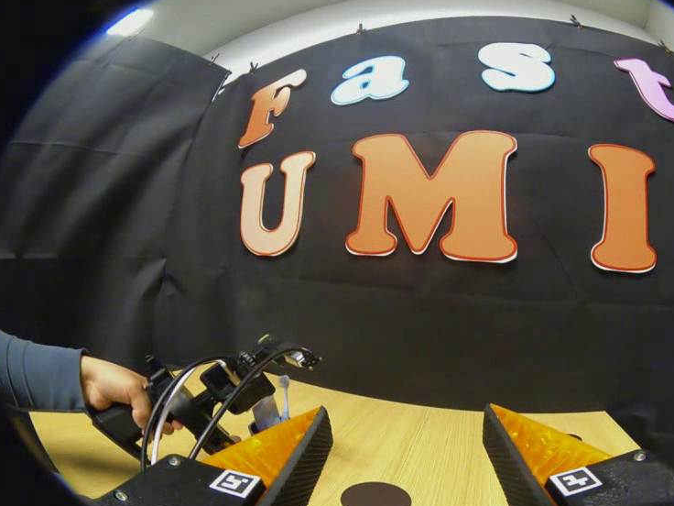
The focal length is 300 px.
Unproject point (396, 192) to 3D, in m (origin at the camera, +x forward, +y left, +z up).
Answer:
(0.591, -0.118, 0.143)

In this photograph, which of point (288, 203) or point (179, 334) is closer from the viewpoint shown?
point (288, 203)

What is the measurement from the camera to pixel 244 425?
0.46 metres

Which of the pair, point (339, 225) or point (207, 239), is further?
point (207, 239)

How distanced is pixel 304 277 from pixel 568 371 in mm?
641

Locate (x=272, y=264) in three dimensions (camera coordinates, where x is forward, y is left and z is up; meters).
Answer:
(0.787, 0.177, -0.032)

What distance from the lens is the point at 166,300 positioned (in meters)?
1.00

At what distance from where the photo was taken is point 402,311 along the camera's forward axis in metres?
0.58

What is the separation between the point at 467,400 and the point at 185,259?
3.263 feet

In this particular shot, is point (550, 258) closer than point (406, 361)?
Yes

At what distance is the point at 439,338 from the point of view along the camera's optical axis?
0.54m

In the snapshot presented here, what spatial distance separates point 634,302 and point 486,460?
0.42 metres

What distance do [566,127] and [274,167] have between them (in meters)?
0.74

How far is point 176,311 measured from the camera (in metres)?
0.98

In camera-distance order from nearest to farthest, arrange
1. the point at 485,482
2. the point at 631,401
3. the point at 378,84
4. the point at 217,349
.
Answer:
the point at 485,482 → the point at 631,401 → the point at 378,84 → the point at 217,349

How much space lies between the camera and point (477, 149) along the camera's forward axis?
1.641 ft

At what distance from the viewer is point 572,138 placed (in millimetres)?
392

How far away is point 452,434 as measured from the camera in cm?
41.4

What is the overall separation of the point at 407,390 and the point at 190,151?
1.19 meters

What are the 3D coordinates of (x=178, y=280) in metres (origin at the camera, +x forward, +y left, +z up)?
(0.976, 0.601, -0.095)

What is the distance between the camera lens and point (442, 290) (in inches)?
21.04

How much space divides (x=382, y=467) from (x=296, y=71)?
119.6 cm

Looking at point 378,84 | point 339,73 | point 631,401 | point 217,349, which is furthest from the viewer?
point 217,349
